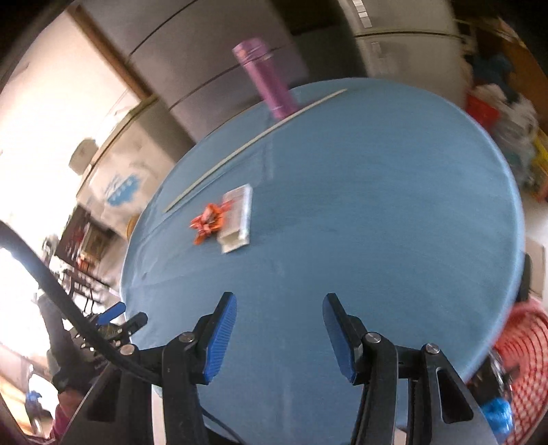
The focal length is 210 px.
[request] Compute the depth of the spot at [444, 204] in camera coordinates.
[reply] 19 cm.
[request] Under 60 cm from the camera, the spot at [346, 181]?
[reply] Yep.
[request] Quick one: depth of the spot at [286, 385]?
[reply] 17 cm.
[request] Camera distance of the spot at [402, 98]?
[reply] 32 cm.
[request] Need depth of the spot at [389, 268] from the camera.
[reply] 19 cm.
